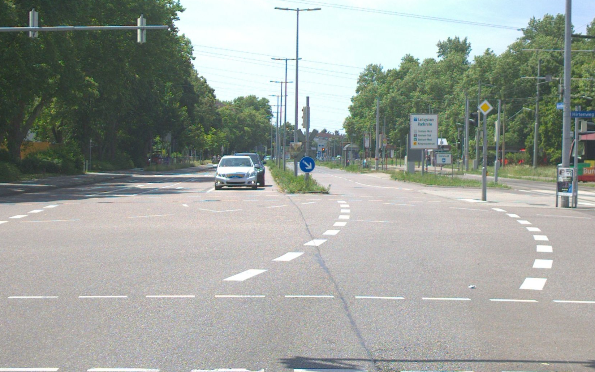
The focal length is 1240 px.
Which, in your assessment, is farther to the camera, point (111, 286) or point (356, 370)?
point (111, 286)

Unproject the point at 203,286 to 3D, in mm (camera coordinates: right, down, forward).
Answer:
(-1044, 1108, 13762)

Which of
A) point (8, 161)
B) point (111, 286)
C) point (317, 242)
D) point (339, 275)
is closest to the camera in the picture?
point (111, 286)

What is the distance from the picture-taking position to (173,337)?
10001 millimetres

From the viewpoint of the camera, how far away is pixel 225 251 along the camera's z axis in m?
18.8

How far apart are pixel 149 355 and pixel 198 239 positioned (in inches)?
474

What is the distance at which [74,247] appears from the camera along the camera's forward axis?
19368mm

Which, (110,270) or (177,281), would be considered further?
(110,270)

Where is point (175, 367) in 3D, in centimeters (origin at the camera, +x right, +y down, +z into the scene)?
(-85, 127, 870)

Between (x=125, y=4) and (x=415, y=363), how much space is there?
72263 mm

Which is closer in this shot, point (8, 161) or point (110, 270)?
point (110, 270)

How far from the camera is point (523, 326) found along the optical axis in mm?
11101

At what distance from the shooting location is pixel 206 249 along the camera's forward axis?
62.1 ft

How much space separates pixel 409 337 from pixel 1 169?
5417 cm

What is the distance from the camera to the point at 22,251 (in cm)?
1870

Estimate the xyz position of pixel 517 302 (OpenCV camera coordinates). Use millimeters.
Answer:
(2282, 1201, 12848)

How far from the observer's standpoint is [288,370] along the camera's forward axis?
862 cm

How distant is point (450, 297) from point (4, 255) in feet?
25.1

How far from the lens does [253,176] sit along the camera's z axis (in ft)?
173

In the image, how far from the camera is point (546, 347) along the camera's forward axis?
9919 millimetres

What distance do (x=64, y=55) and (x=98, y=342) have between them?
5054 centimetres

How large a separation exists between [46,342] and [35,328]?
878mm

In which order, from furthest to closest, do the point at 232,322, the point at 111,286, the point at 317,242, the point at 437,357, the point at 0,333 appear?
the point at 317,242, the point at 111,286, the point at 232,322, the point at 0,333, the point at 437,357
